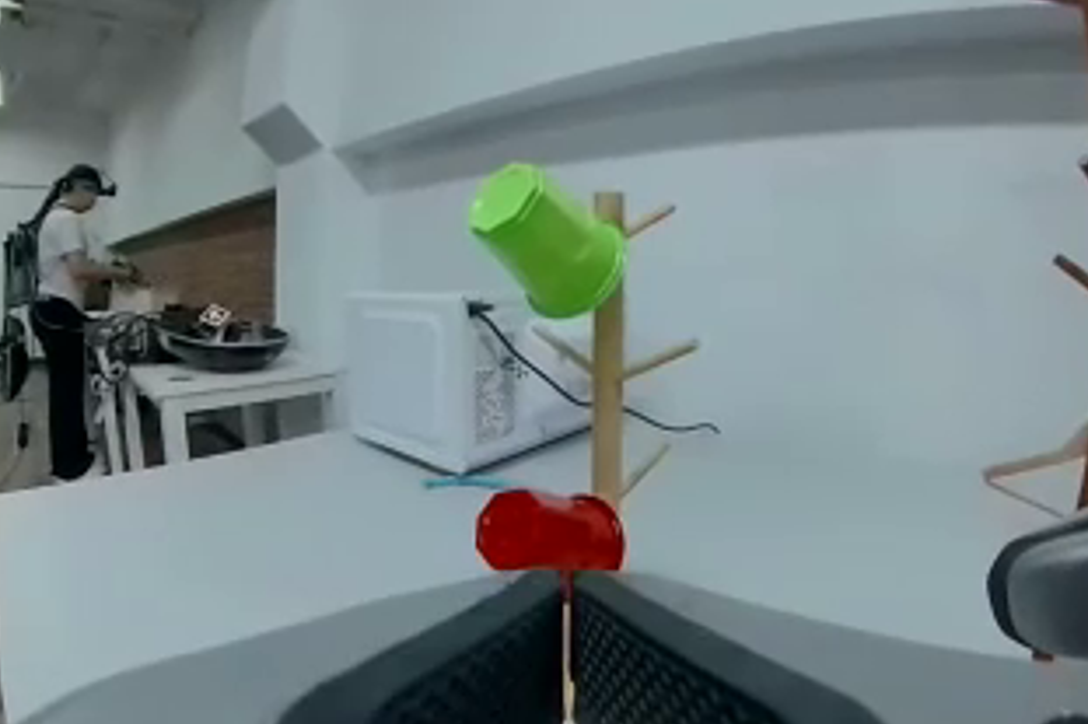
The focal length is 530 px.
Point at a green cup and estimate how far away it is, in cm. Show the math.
Pixel: (564, 253)
Edges: (478, 198), (611, 295)
Size in the image = √((611 − 478)² + (295 − 198)²) = 165 px
Physical size ≈ 9.3 cm
Depth = focal length × physical size ÷ size in the image = 530 × 9.3 ÷ 165 = 29.9 cm
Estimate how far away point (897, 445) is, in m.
0.852
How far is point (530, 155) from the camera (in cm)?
137.7
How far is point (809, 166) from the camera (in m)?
0.946
